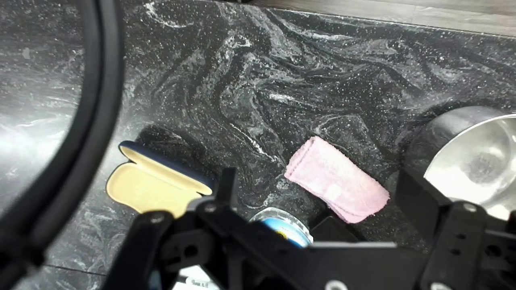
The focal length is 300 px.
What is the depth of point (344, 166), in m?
0.431
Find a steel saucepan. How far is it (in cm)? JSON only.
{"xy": [480, 157], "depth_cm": 42.3}
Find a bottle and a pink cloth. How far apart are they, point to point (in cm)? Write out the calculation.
Bottle: pixel (300, 226), depth ≈ 47.5 cm
Pink cloth: pixel (337, 181), depth ≈ 43.7 cm
Gap across the image ≈ 9.0 cm
Depth gap = 47.5 − 43.7 = 3.8 cm
Total distance = √(gap across the image² + depth gap²) = √(9.0² + 3.8²) = 9.8 cm
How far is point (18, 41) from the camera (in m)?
0.434
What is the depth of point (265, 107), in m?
0.433
